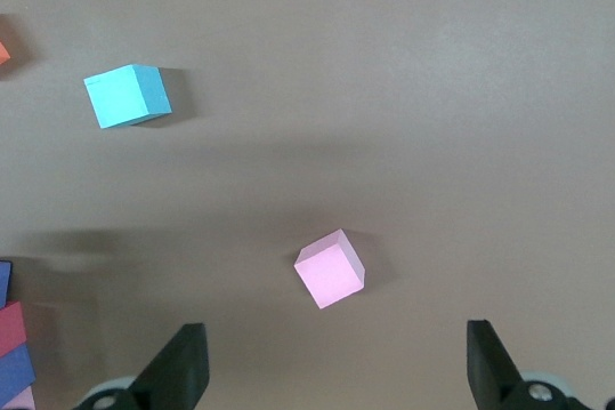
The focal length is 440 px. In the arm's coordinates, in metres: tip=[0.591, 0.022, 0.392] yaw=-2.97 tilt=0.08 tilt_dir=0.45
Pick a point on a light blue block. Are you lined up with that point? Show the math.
Light blue block: pixel (127, 95)
Where the gripper would land: (379, 170)
Gap right in the picture ≈ -0.281 m
Gap up in the picture ≈ 0.096 m
Picture right, in the arm's axes = (cos(yaw), sin(yaw)) = (cos(-2.97), sin(-2.97)) = (-0.985, -0.171)
Picture up, in the arm's axes = (-sin(yaw), cos(yaw)) = (0.171, -0.985)
Move = gap right * picture right + gap up * picture up = -0.281 * (-0.985, -0.171) + 0.096 * (0.171, -0.985) = (0.293, -0.047) m
Goal = tip + move = (0.591, 0.022) + (0.293, -0.047) = (0.884, -0.025) m
Distance to move = sqrt(0.293^2 + (-0.047)^2) = 0.297 m
Lined up (within 0.02 m)? 0.297 >= 0.02, so no
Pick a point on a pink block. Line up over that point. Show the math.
Pink block: pixel (330, 270)
Where the gripper would land: (379, 170)
Gap right in the picture ≈ -0.054 m
Gap up in the picture ≈ -0.104 m
Picture right, in the arm's axes = (cos(yaw), sin(yaw)) = (cos(-2.97), sin(-2.97)) = (-0.985, -0.171)
Picture up, in the arm's axes = (-sin(yaw), cos(yaw)) = (0.171, -0.985)
Move = gap right * picture right + gap up * picture up = -0.054 * (-0.985, -0.171) + (-0.104) * (0.171, -0.985) = (0.035, 0.112) m
Goal = tip + move = (0.591, 0.022) + (0.035, 0.112) = (0.626, 0.134) m
Distance to move = sqrt(0.035^2 + 0.112^2) = 0.117 m
Lined up to begin with (within 0.02 m)? 0.117 >= 0.02, so no
